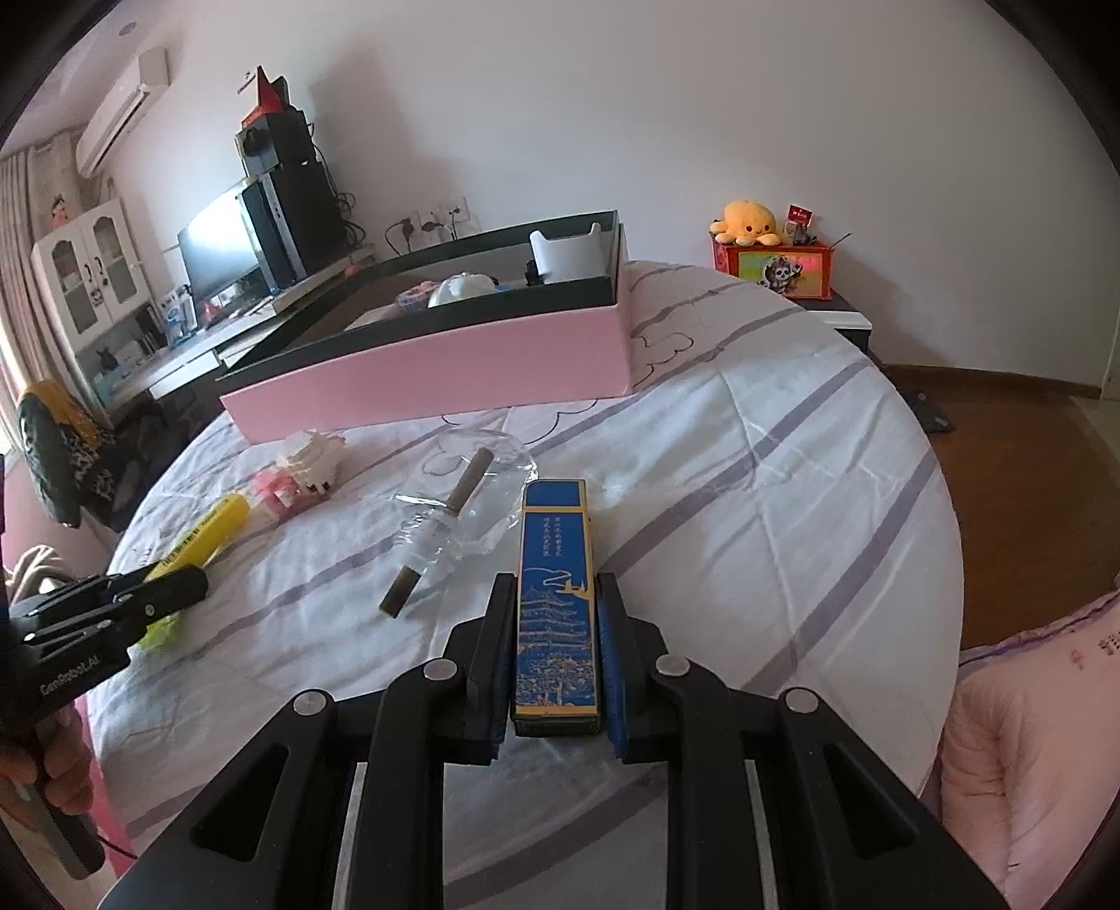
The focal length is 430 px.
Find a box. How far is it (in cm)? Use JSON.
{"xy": [558, 649], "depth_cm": 9.1}
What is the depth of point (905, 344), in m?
1.140
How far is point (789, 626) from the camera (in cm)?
9.8
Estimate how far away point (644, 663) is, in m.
0.078
